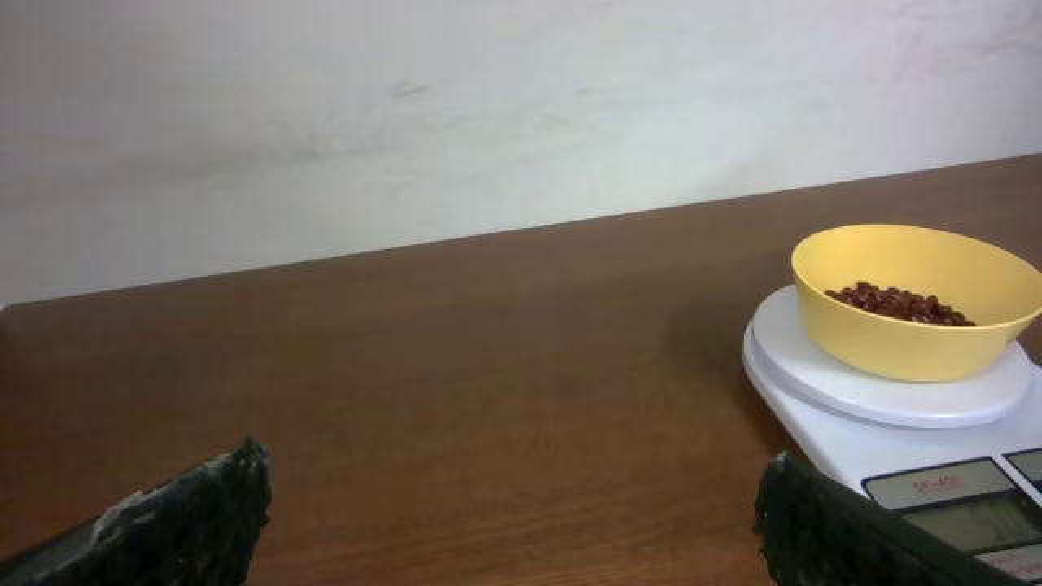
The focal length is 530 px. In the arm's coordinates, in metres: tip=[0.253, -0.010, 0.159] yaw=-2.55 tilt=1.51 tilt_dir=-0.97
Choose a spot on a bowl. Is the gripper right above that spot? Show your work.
Bowl: pixel (912, 345)
Spot straight below the gripper: below the image
Gap right in the image ≈ 0.185 m
Gap up in the image ≈ 0.152 m
Image right, in the arm's axes = (cos(yaw), sin(yaw)) = (cos(-2.55), sin(-2.55)) = (-0.830, -0.558)
Image up, in the arm's axes = (-sin(yaw), cos(yaw)) = (0.558, -0.830)
Move = gap right × image right + gap up × image up = 0.185 × (-0.830, -0.558) + 0.152 × (0.558, -0.830) = (-0.069, -0.229) m
Goal = tip + move = (0.253, -0.010) + (-0.069, -0.229) = (0.184, -0.239) m
Length of the move = √((-0.069)² + (-0.229)²) = 0.239 m
Lined up (within 0.02 m)? 0.239 ≥ 0.02, so no
